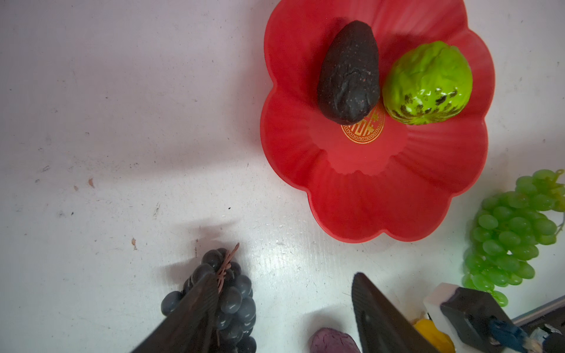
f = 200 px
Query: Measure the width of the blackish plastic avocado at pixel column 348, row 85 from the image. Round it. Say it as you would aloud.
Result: two inches
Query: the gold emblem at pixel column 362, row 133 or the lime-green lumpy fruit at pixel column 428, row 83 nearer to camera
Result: the lime-green lumpy fruit
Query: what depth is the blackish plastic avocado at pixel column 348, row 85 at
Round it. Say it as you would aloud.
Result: seven inches
